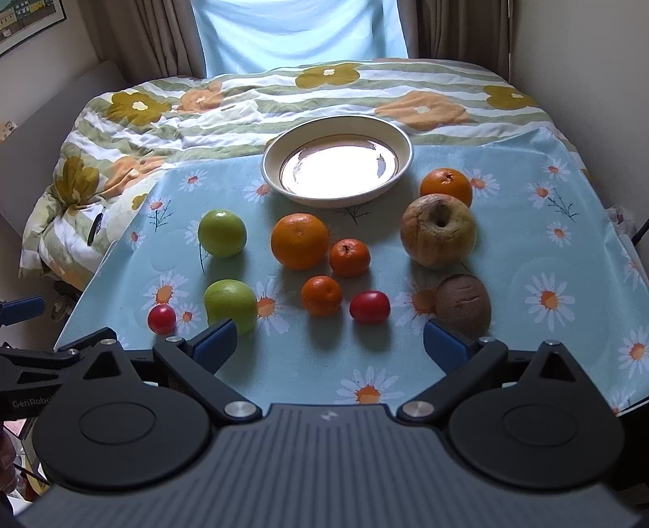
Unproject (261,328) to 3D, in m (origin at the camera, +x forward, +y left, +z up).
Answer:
(0.275, 0.062, -0.075)

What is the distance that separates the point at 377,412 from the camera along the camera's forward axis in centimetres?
5.7

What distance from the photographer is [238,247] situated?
32.0cm

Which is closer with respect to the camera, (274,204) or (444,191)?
(444,191)

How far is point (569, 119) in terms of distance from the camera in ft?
2.526

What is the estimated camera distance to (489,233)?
0.303 m

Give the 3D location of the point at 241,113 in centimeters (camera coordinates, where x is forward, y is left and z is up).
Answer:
(98.6, 31.0, 49.0)

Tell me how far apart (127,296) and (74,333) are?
92mm

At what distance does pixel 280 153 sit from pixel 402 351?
1.039ft

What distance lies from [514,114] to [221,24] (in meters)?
1.520

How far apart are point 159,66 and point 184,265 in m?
1.588

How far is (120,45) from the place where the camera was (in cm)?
110.2

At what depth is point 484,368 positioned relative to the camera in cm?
7.0

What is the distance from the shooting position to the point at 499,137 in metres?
0.689

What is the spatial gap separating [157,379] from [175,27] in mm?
1784

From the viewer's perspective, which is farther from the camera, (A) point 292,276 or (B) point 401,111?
(B) point 401,111

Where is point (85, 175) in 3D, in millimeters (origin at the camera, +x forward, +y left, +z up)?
(821, 888, 272)

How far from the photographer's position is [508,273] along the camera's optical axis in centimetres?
26.9

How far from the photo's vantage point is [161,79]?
4.142ft

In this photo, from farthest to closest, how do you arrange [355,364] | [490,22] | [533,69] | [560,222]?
1. [490,22]
2. [533,69]
3. [560,222]
4. [355,364]

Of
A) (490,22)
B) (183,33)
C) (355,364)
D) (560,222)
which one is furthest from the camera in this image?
(183,33)

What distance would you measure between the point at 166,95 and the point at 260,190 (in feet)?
4.148
